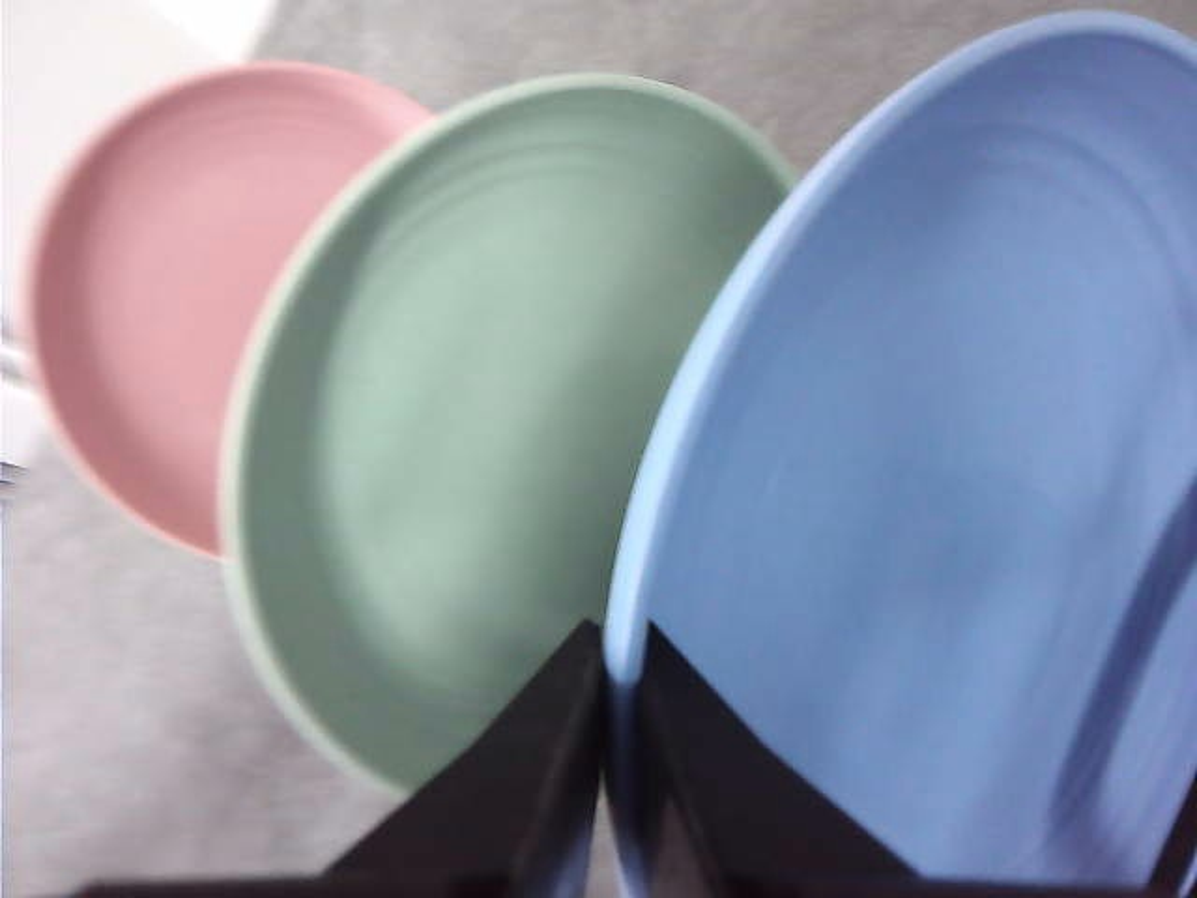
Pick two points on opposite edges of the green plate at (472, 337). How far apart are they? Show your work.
Physical span ~ 16.9 cm
Opposite edges: (314, 739), (602, 75)
Apparent span = sqrt((602 - 314)**2 + (739 - 75)**2) = 724 px
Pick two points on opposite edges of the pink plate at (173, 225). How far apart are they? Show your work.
Physical span ~ 17.0 cm
Opposite edges: (88, 470), (287, 63)
Apparent span = sqrt((287 - 88)**2 + (470 - 63)**2) = 453 px
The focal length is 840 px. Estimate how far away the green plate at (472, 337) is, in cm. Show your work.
Distance from the camera = focal length * physical span / apparent span = 840 * 16.9 / 724 = 19.6 cm
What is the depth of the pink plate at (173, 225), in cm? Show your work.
Distance from the camera = focal length * physical span / apparent span = 840 * 17.0 / 453 = 31.5 cm
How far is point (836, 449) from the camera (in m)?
0.147
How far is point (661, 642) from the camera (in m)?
0.112
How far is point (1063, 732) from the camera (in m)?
0.196
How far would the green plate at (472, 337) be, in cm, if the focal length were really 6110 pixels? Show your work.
Distance from the camera = focal length * physical span / apparent span = 6110 * 16.9 / 724 = 142.6 cm
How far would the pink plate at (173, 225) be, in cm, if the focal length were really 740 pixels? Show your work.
Distance from the camera = focal length * physical span / apparent span = 740 * 17.0 / 453 = 27.8 cm
